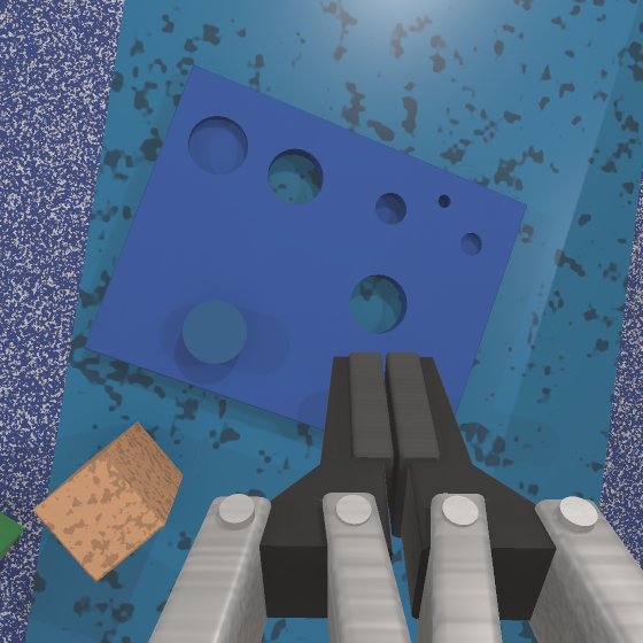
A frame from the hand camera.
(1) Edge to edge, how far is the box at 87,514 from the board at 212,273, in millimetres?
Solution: approx. 23 millimetres
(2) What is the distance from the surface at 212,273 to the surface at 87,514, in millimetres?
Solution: approx. 105 millimetres
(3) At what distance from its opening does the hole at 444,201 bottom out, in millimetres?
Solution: approx. 7 millimetres
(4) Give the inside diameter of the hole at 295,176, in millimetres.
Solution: approx. 24 millimetres
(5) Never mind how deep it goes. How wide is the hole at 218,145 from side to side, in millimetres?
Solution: approx. 25 millimetres
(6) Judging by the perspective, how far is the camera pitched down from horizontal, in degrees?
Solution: approx. 82 degrees
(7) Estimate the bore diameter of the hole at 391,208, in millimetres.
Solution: approx. 14 millimetres
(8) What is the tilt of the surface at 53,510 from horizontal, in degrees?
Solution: approx. 0 degrees
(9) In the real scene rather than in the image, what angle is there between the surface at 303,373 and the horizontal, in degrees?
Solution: approx. 0 degrees
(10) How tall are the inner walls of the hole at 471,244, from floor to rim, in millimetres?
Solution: approx. 3 millimetres
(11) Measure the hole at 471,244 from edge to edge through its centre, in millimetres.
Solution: approx. 10 millimetres
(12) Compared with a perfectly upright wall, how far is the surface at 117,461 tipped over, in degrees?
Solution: approx. 0 degrees
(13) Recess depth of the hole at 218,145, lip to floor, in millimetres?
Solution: approx. 4 millimetres
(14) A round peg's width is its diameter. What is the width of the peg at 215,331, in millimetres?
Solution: approx. 26 millimetres
